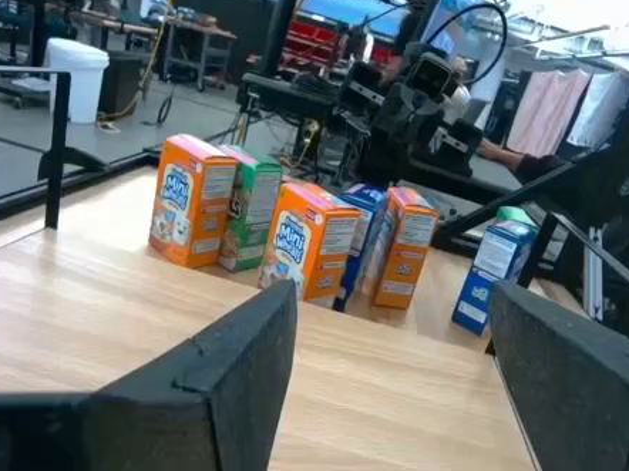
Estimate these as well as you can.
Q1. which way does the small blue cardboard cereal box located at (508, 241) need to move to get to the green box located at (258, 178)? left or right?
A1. Left.

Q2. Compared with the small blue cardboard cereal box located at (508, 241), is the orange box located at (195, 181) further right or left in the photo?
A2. Left.

